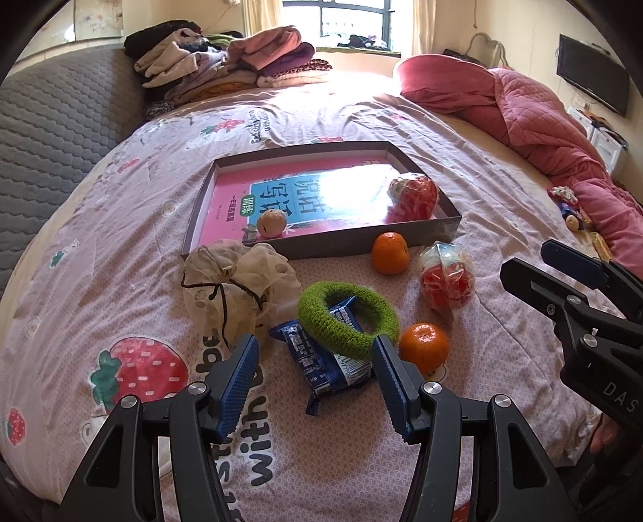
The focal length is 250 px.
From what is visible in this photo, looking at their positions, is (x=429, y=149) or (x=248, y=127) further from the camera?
(x=248, y=127)

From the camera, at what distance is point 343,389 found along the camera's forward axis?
0.151 m

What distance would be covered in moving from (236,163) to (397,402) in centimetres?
39.9

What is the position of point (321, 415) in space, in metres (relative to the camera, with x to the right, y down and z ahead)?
(0.003, 0.097, 0.153)

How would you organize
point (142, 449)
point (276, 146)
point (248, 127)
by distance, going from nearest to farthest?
point (142, 449), point (276, 146), point (248, 127)

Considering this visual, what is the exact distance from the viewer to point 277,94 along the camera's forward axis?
684 millimetres

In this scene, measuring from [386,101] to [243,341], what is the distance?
807mm

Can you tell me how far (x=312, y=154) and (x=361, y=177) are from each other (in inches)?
3.88

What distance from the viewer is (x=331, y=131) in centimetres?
46.8

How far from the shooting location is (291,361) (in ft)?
0.575

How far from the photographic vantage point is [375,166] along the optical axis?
1.196 ft

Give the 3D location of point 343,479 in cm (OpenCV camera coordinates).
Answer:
(1.7, 13.4, 12.2)

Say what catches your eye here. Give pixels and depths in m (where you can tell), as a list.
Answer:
- small beige ball (272,224): 0.245 m
- beige pouch (237,281): 0.165 m
- red candy bag (414,196): 0.241 m
- green ring (348,319)
- blue snack packet (322,361): 0.155 m
- shallow grey box (442,227): 0.242 m

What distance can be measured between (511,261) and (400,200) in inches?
6.86

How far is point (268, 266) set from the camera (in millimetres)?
176

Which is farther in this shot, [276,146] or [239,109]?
[239,109]

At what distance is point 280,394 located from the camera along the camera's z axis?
0.535ft

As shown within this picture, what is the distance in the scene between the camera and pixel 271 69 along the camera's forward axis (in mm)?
844
